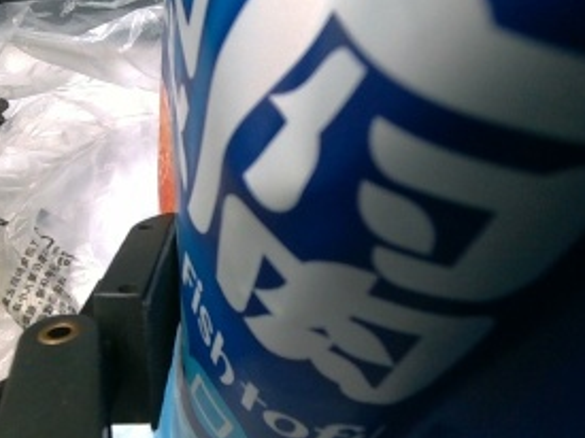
Input: Compare the depth of point x=60, y=173 and the blue snack pouch at x=426, y=207; which is closer to the camera?
Output: blue snack pouch at x=426, y=207
Input: So how far away from us is point x=245, y=220 in this picture, in millimetres? Leave out the unit.
Output: 39
Input: camera to point x=22, y=147 distance pls
Use millimetres. Leave out the unit.
Output: 179
